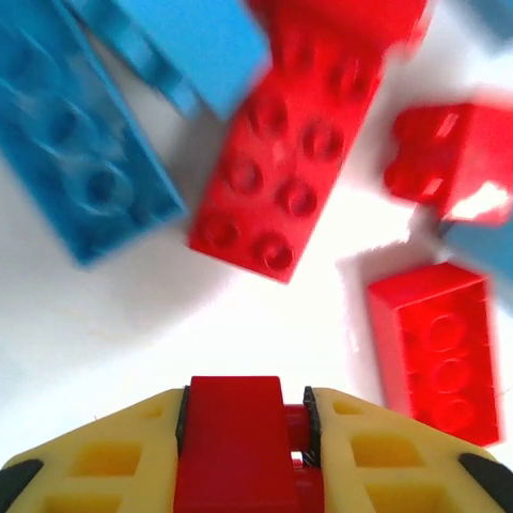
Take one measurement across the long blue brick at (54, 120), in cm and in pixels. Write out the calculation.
Real size ~ 3.2 cm
Edge pixels: (4, 152), (115, 84)
Apparent size = sqrt((115 - 4)**2 + (152 - 84)**2) = 130 px
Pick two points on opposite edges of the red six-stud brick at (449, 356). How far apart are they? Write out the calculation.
Real size ~ 3.6 cm
Edge pixels: (379, 365), (492, 351)
Apparent size = sqrt((492 - 379)**2 + (365 - 351)**2) = 114 px
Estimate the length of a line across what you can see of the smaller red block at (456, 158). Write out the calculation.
Real size ~ 2.9 cm
Edge pixels: (444, 219), (468, 103)
Apparent size = sqrt((468 - 444)**2 + (219 - 103)**2) = 118 px
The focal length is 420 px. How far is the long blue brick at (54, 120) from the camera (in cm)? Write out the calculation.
Distance = focal length * real size / apparent size = 420 * 3.2 / 130 = 10.3 cm
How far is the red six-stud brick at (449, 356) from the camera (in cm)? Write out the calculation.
Distance = focal length * real size / apparent size = 420 * 3.6 / 114 = 13.3 cm
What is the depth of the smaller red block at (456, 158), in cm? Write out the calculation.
Distance = focal length * real size / apparent size = 420 * 2.9 / 118 = 10.3 cm
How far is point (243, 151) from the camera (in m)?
0.11
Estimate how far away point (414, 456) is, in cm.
6.6
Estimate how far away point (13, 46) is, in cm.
9.3
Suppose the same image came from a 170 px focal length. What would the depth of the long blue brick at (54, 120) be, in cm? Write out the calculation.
Distance = focal length * real size / apparent size = 170 * 3.2 / 130 = 4.2 cm
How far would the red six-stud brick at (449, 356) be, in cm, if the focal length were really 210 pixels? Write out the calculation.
Distance = focal length * real size / apparent size = 210 * 3.6 / 114 = 6.6 cm
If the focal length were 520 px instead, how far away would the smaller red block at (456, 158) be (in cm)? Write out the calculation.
Distance = focal length * real size / apparent size = 520 * 2.9 / 118 = 12.8 cm
